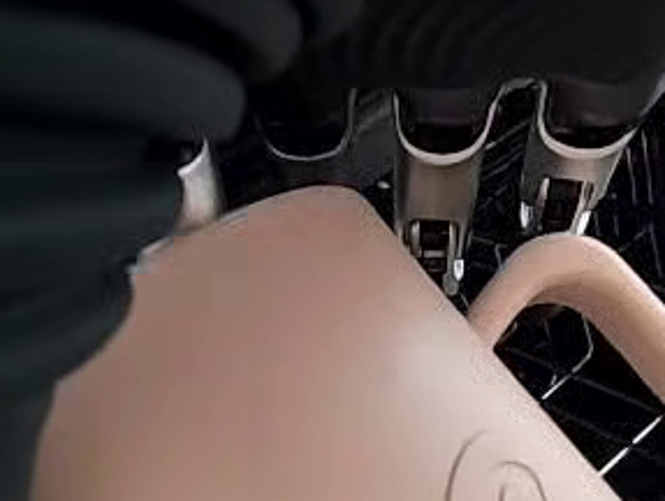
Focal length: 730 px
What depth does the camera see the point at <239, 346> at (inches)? approximately 3.7 in
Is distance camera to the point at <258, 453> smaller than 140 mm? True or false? true
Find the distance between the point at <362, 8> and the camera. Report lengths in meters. approximately 0.076 m
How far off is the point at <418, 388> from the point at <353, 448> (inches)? approximately 0.5 in
